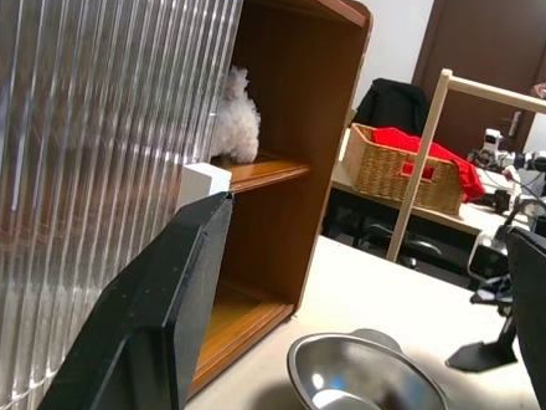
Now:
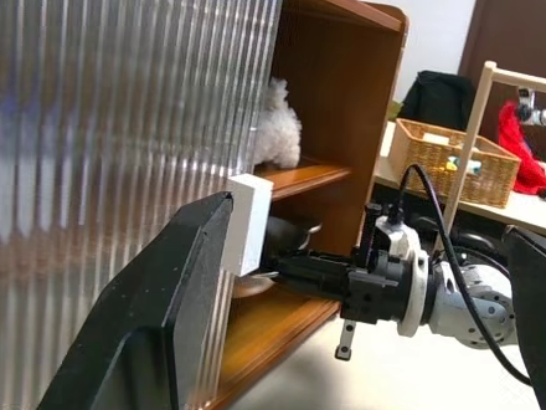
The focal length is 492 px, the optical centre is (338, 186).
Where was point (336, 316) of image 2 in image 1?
[290, 319]
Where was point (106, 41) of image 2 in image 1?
[52, 1]
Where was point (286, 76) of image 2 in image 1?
[246, 65]
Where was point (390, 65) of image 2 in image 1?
[353, 61]
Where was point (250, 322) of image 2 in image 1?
hidden
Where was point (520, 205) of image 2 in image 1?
[471, 212]
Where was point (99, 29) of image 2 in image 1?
out of view
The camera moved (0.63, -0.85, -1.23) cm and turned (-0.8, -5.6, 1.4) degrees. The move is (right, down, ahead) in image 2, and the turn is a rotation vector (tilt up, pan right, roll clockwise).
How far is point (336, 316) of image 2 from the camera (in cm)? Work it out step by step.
Same point in image 1: (290, 319)
Lens distortion: small
With the camera's turn undone = (290, 319) rotated by (0.8, 5.6, -1.4) degrees = (341, 312)
Disparity in x = 341 - 336 = 5 px, too small to triangulate
Depth: about 55.7 cm
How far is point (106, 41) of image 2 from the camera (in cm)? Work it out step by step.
Same point in image 1: (52, 1)
Lens distortion: small
With the camera's turn undone = (52, 1) rotated by (0.8, 5.6, -1.4) degrees = (108, 9)
Disparity in y = 9 - 41 = -32 px
Pixels from centre = 9 - 186 = -177 px
Depth = (focal length * move down - pixels from centre * move ahead) / disparity = (492 * (-0.85) - (-177) * (-1.23)) / (-32) = (-418.2 - 217.71) / (-32) = -635.91 / (-32) = 19.9 cm
